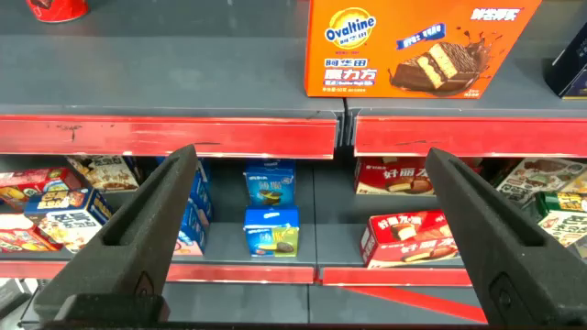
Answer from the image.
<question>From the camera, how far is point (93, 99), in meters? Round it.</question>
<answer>0.27 meters</answer>
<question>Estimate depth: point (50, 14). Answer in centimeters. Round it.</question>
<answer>35 centimeters</answer>
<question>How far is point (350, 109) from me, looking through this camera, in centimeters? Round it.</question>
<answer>26 centimeters</answer>
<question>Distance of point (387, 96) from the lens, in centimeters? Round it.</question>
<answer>27 centimeters</answer>
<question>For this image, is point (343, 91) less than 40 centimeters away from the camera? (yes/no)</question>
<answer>yes</answer>
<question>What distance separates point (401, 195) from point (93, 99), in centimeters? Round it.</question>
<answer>57 centimeters</answer>
